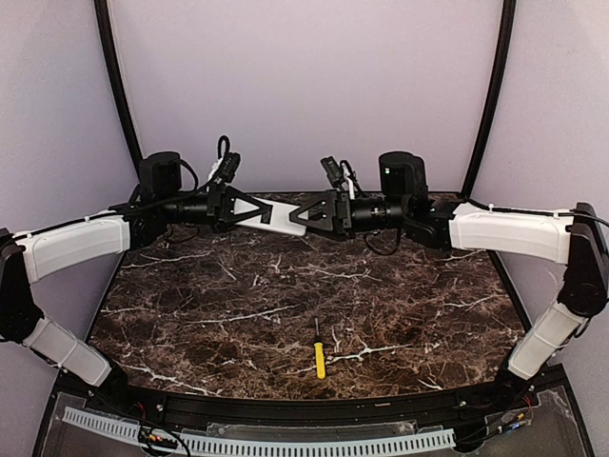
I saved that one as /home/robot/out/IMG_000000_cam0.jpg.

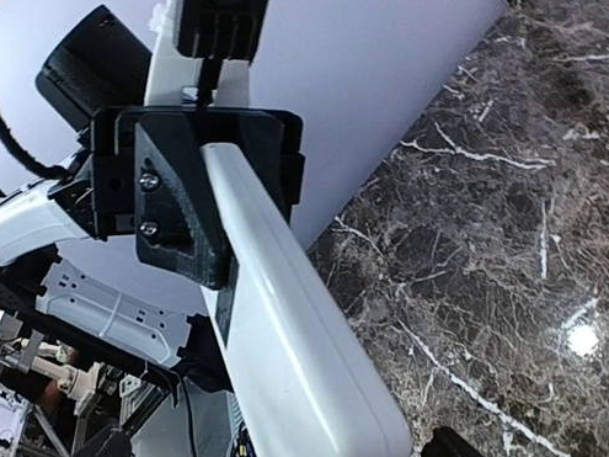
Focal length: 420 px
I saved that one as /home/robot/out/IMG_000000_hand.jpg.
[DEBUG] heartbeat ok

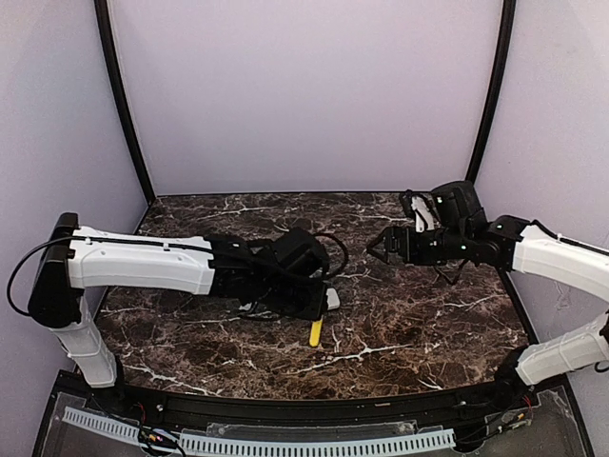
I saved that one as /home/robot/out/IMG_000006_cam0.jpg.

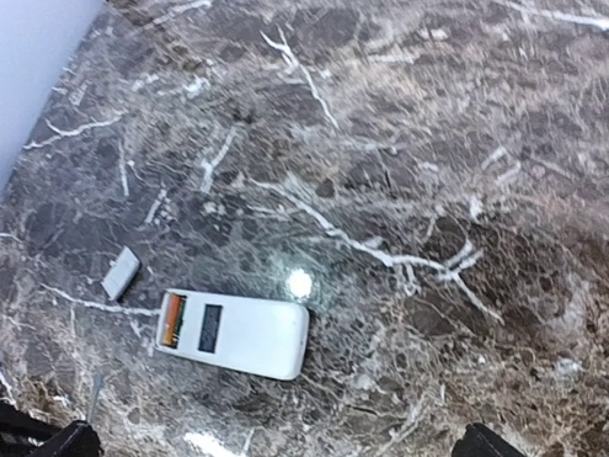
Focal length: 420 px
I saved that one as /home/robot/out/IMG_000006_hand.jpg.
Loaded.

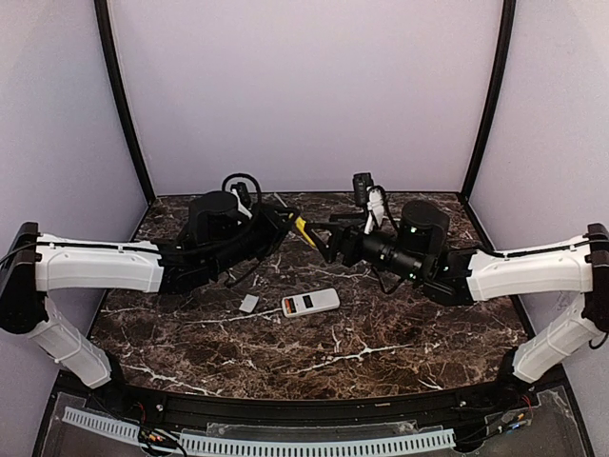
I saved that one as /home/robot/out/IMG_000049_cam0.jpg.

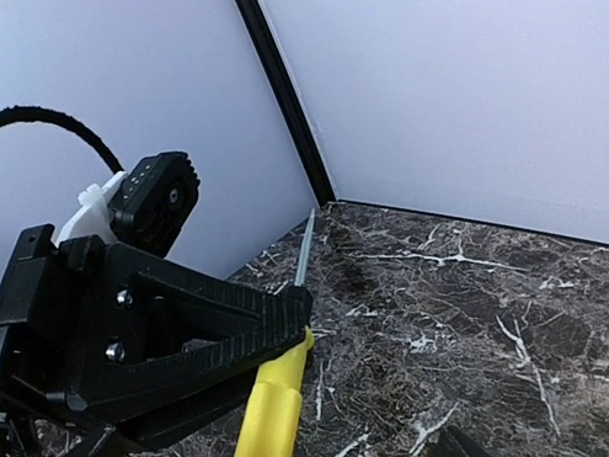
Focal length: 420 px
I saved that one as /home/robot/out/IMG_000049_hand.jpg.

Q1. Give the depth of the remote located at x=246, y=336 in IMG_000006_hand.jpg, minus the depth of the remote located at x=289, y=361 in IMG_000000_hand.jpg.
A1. 8.3 in.

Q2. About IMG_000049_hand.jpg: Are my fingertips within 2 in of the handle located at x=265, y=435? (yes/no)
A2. Yes.

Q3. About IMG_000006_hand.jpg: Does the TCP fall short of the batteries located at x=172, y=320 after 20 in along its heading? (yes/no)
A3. No.

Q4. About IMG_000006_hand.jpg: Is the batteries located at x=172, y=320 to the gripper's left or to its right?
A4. Left.

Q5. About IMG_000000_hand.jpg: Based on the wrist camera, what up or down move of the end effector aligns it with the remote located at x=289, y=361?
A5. Up by 1.1 in.

